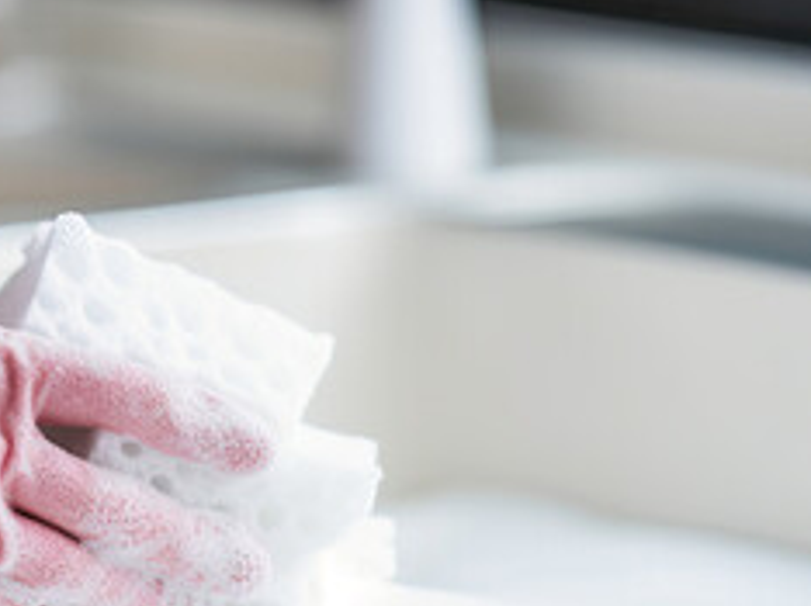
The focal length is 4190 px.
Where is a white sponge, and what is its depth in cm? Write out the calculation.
Pixel: (213, 354)
Opposite edges: (39, 226), (351, 531)
Span in the image = √((351 − 39)² + (531 − 226)²) = 436 px
Real span ≈ 13.3 cm
Distance from the camera = focal length × real span ÷ span in the image = 4190 × 13.3 ÷ 436 = 127.8 cm
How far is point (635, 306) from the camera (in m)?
1.622
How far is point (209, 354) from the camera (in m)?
1.281
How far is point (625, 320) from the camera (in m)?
1.626
